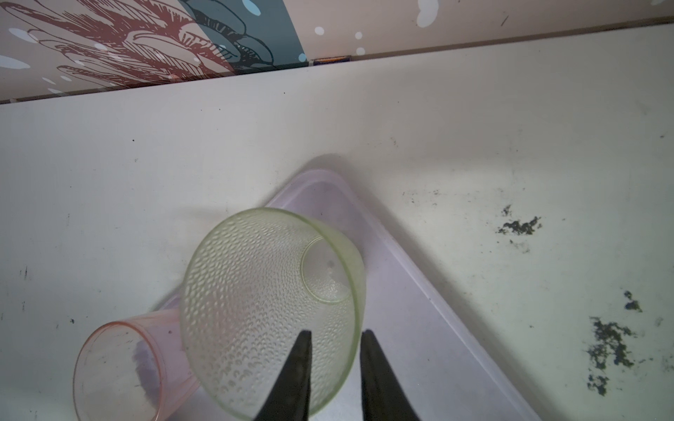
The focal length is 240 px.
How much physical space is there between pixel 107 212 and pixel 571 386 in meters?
0.455

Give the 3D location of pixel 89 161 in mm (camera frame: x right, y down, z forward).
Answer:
(-300, -51, 287)

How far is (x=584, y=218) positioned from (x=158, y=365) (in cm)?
30.3

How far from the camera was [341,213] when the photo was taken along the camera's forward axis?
0.209 metres

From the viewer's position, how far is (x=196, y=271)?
0.342 feet

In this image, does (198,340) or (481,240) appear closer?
(198,340)

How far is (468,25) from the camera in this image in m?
0.200

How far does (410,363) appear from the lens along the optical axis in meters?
0.186

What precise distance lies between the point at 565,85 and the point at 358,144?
0.162 meters

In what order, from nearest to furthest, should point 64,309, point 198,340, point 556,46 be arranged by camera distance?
point 198,340 → point 556,46 → point 64,309

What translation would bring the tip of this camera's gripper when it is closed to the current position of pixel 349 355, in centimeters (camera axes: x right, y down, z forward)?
(0.6, 0.1, -0.7)

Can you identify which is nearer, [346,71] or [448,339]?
[448,339]

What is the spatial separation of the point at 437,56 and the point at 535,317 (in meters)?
0.208

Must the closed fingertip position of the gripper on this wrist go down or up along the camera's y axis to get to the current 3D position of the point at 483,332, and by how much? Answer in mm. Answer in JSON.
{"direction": "down", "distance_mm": 38}

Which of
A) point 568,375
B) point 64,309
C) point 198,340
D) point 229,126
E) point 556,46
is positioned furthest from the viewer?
point 64,309

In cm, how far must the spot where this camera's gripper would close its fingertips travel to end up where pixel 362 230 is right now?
11.6

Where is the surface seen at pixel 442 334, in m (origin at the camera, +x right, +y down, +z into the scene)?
(0.082, 0.093, 0.183)

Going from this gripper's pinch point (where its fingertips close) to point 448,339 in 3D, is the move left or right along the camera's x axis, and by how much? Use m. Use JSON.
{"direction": "right", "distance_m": 0.087}

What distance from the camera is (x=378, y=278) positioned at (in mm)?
197

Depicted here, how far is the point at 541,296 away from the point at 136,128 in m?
0.423

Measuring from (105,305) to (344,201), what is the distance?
0.289 m

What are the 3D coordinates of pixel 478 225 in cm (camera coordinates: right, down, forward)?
(11.1, 1.4, 18.6)

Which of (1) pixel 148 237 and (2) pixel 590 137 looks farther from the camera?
(1) pixel 148 237

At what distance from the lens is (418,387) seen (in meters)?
0.183

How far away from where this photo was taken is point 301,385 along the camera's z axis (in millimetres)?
68

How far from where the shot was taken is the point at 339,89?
223 millimetres

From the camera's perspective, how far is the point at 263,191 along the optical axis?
0.231m
